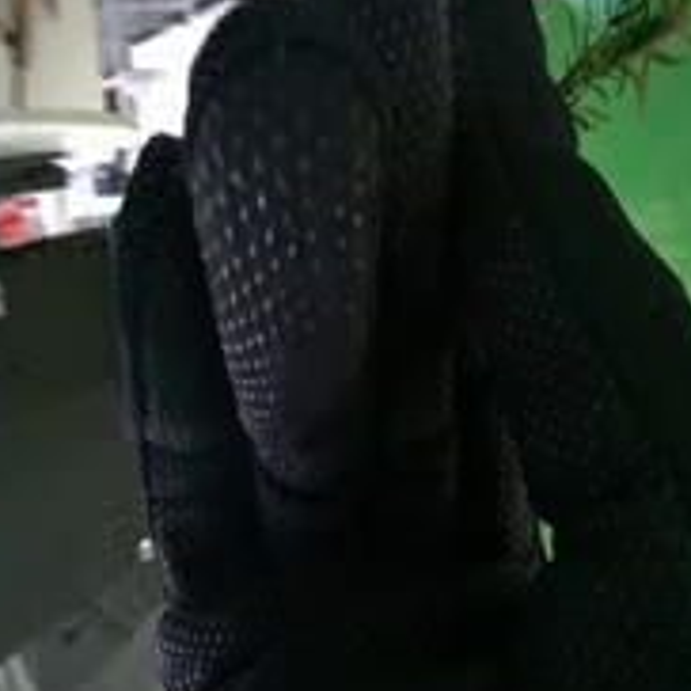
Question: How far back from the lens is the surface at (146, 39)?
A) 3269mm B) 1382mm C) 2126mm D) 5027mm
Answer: A

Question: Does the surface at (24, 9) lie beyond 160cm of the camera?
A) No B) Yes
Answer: A

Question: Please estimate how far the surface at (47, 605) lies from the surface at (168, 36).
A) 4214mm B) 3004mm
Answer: B

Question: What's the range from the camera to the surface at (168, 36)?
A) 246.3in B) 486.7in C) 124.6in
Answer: C

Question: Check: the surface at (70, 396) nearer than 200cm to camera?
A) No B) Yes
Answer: B

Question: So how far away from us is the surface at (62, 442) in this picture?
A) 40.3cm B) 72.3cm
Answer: B

